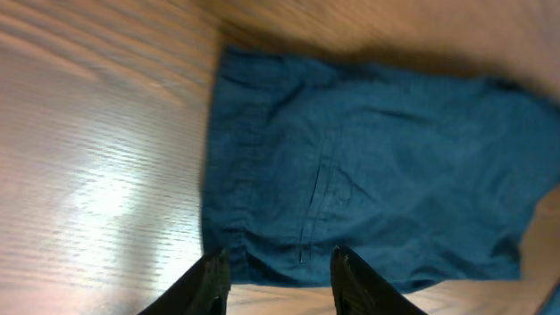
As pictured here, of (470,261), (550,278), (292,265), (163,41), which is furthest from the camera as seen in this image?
(550,278)

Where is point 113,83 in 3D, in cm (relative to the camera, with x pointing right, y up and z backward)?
(-12.0, 5.4, -20.9)

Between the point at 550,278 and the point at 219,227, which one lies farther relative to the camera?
the point at 550,278

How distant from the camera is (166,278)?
277 millimetres

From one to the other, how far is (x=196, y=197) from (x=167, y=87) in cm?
9.8

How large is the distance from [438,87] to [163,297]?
31.0 centimetres

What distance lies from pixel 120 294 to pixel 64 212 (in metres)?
0.096

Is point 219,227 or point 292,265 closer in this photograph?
point 219,227

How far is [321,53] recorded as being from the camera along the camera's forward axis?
25.1cm

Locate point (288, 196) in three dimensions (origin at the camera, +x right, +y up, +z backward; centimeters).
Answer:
(0.9, -3.8, -28.2)

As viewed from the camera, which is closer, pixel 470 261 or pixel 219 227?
pixel 219 227

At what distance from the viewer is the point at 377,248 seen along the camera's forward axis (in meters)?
0.351

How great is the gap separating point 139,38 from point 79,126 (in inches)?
3.05

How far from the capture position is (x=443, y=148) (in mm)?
324

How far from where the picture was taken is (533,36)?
0.324 metres

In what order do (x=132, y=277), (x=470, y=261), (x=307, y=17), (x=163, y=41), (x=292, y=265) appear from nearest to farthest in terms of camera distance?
(x=163, y=41) < (x=307, y=17) < (x=132, y=277) < (x=292, y=265) < (x=470, y=261)

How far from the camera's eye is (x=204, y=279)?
69mm

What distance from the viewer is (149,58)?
0.211 m

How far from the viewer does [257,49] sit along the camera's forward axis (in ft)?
0.764

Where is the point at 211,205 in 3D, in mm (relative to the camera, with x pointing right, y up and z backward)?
(-63, -44, -264)

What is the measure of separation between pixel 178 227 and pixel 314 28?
0.212 m

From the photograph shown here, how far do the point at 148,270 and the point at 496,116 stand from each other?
0.407 m

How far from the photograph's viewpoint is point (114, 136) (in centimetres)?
22.0
